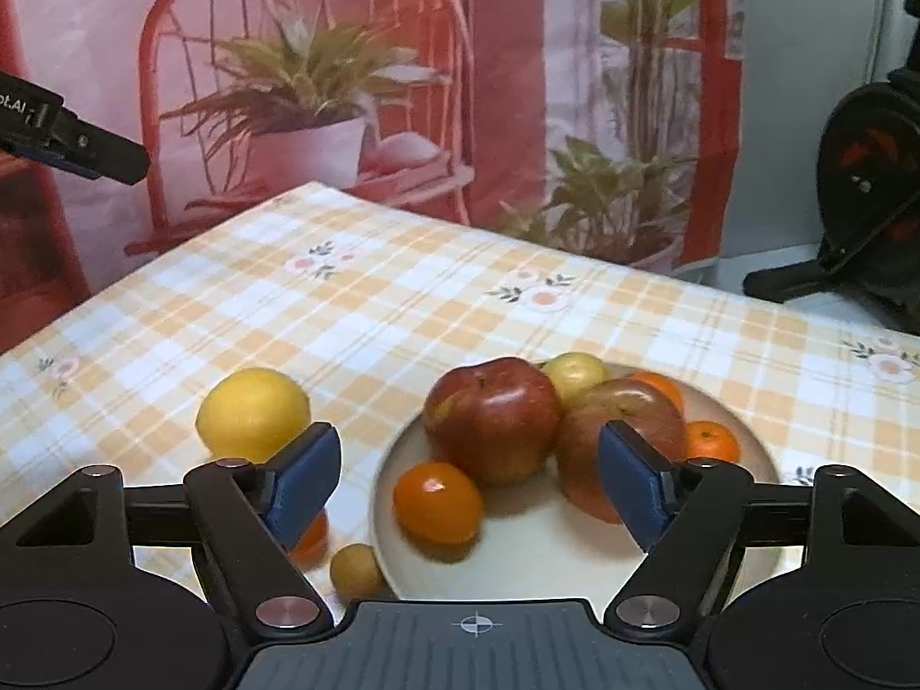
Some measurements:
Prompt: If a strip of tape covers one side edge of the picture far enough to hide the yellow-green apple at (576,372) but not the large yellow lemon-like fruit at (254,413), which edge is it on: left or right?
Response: right

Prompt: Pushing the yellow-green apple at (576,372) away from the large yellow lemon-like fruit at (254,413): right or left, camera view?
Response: right

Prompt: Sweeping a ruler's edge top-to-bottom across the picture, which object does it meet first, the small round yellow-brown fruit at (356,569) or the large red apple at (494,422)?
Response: the large red apple

